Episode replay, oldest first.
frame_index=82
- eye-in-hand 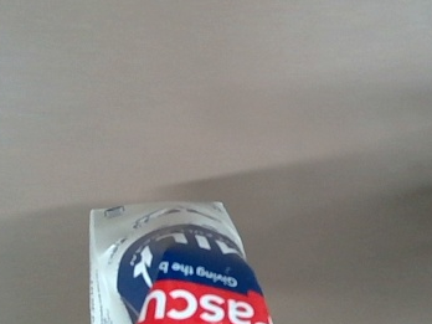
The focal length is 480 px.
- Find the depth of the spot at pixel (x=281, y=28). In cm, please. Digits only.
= 34.9
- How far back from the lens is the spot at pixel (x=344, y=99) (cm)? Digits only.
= 36.1
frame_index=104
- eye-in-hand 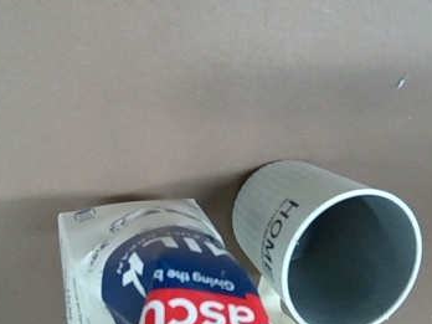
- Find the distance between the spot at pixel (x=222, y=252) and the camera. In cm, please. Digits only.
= 16.4
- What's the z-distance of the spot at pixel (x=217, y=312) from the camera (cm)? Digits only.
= 12.8
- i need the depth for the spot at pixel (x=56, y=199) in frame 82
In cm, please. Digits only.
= 35.2
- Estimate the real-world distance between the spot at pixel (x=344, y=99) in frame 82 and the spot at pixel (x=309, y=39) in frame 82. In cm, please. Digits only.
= 5.2
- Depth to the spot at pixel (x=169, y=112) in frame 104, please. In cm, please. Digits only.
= 29.9
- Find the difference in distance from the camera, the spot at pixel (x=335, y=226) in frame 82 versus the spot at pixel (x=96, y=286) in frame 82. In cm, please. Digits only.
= 18.5
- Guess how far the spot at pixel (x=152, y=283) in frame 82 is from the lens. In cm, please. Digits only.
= 14.5
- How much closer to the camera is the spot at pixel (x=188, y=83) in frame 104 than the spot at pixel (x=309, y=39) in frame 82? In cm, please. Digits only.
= 5.4
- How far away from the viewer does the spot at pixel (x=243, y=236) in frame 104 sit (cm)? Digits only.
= 30.0
